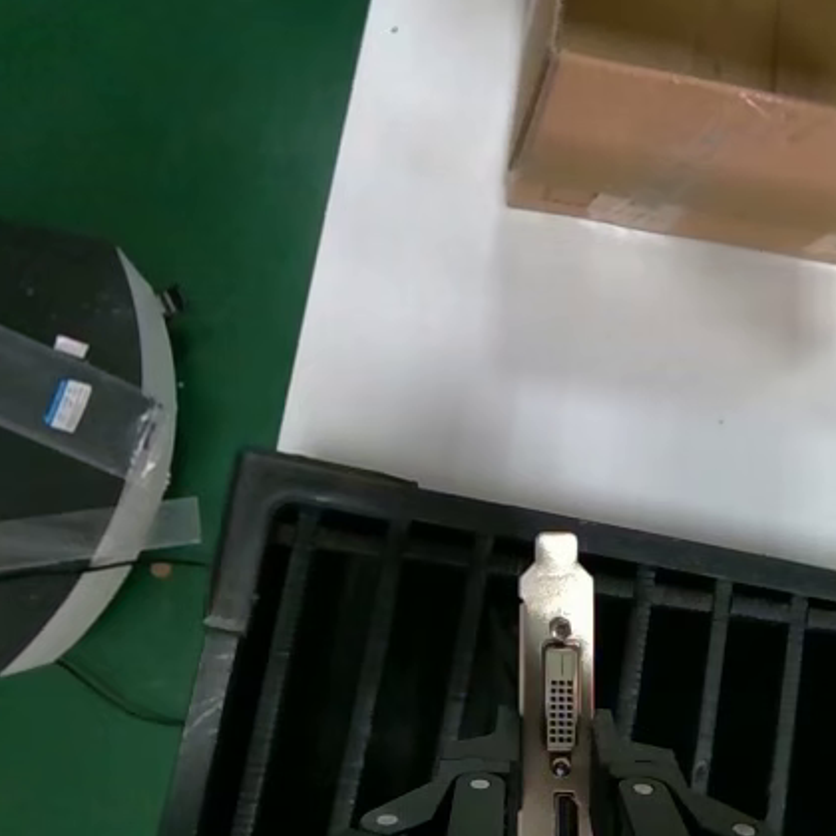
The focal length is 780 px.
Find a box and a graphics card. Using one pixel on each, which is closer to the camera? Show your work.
Box: pixel (727, 150), depth ≈ 42.0 cm
Graphics card: pixel (558, 707), depth ≈ 14.4 cm
Depths: 14.4 < 42.0
Answer: graphics card
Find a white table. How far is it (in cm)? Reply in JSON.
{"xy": [707, 401], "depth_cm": 52.4}
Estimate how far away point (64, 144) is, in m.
1.17
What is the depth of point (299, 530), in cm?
33.6
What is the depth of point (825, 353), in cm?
54.3
